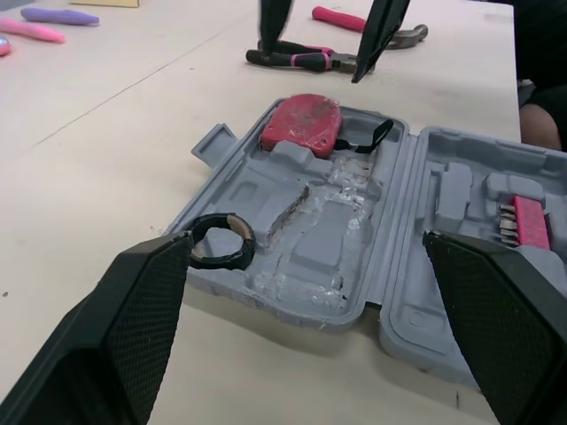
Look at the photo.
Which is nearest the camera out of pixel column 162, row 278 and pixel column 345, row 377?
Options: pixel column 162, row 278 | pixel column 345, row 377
pixel column 162, row 278
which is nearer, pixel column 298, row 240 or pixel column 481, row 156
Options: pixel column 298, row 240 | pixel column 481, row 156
pixel column 298, row 240
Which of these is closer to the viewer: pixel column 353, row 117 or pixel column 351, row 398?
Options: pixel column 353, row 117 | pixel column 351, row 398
pixel column 351, row 398
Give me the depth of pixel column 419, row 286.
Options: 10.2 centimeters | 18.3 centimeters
18.3 centimeters
